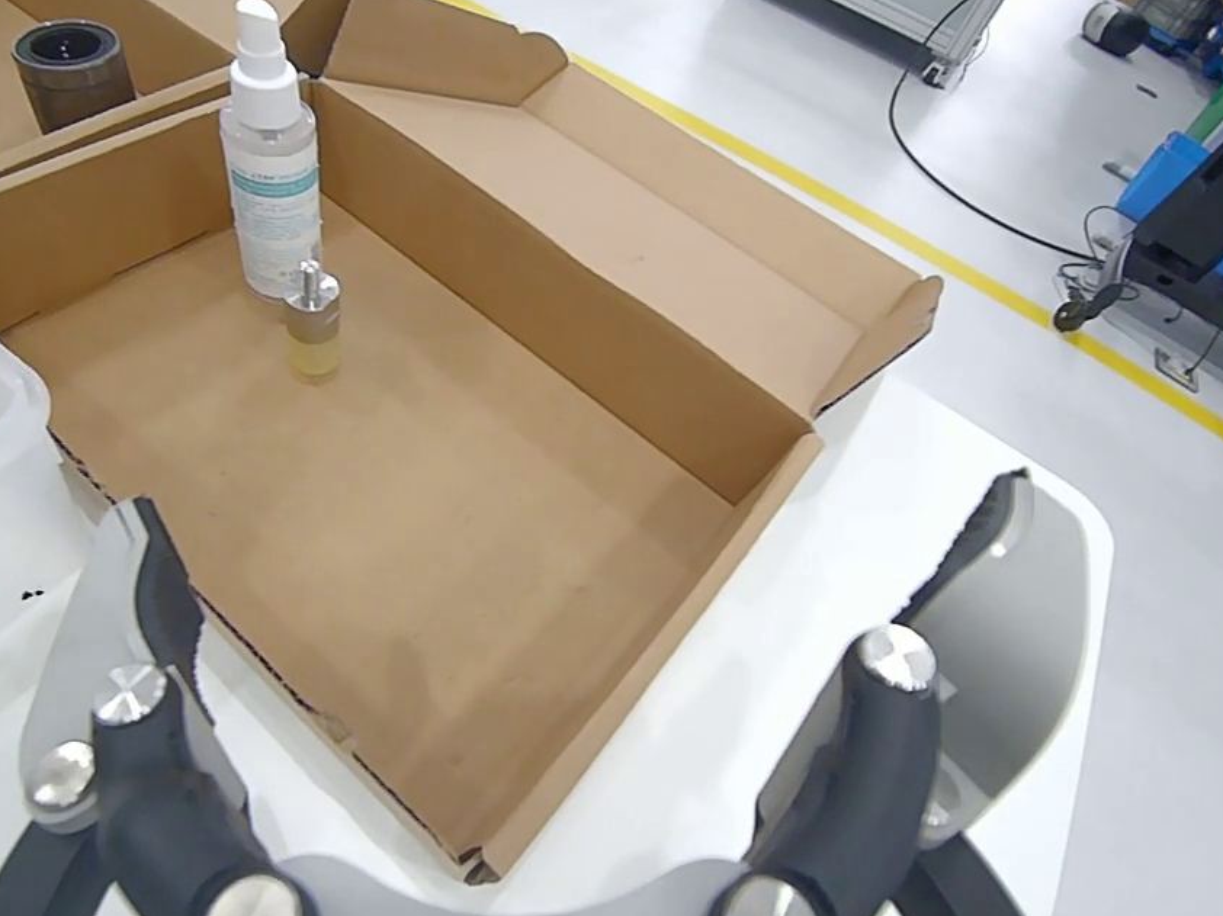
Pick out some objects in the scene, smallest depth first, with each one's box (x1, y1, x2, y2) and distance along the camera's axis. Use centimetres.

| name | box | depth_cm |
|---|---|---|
| small metal-capped glass vial | [285, 260, 341, 383] | 30.9 |
| metal cylinder | [13, 19, 135, 134] | 33.0 |

